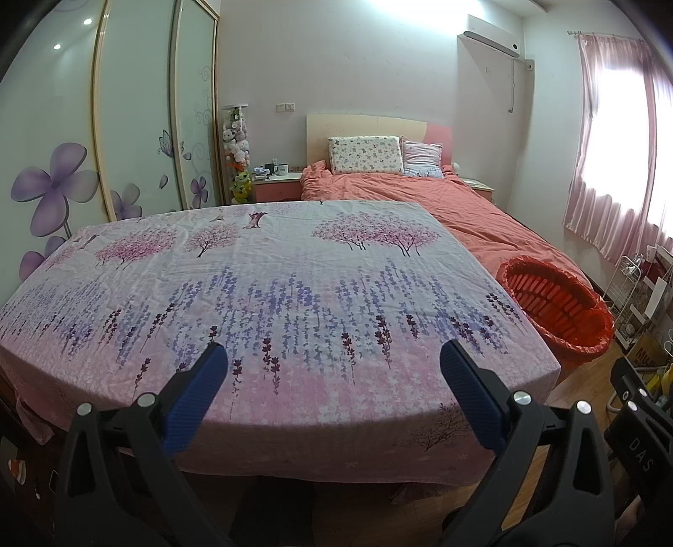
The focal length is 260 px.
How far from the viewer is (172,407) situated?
61 mm

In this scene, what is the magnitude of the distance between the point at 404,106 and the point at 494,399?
2688 mm

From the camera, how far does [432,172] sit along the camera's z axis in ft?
7.041

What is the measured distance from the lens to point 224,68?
1663 millimetres

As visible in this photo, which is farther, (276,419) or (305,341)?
(305,341)

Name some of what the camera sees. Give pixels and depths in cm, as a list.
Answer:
- floral tablecloth (274,295): 33.0 cm
- red basket (555,312): 43.1 cm

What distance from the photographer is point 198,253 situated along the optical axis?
0.419 metres

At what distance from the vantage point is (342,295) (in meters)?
0.334

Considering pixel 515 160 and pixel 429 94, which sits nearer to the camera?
pixel 429 94

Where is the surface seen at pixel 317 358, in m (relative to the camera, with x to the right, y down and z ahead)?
(-0.017, 0.083, 0.248)

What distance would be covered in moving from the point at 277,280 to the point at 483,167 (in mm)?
3046

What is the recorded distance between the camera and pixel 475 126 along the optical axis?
2186 millimetres

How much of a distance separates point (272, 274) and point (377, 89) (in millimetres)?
2416

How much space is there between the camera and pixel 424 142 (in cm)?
220.0

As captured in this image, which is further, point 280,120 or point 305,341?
point 280,120

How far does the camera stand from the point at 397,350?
0.257 m

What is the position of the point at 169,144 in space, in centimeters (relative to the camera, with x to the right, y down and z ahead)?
(-107.0, -84.0, 126.2)

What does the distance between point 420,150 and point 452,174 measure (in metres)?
0.403
